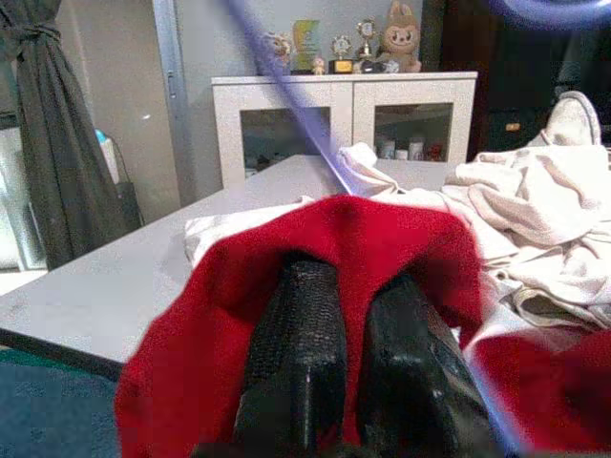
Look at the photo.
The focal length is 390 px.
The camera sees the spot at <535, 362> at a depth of 0.215 m.
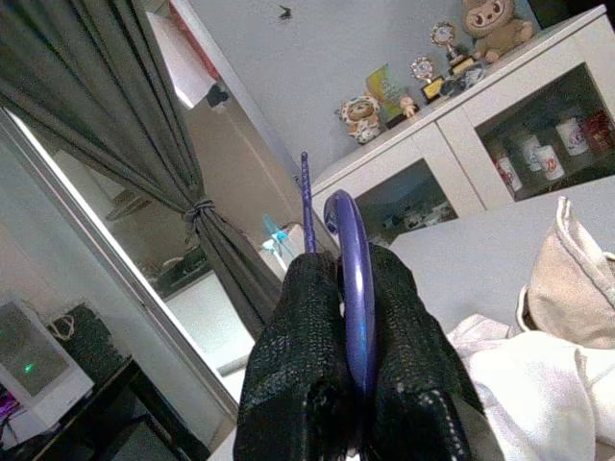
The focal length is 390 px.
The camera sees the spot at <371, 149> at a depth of 1.013 m.
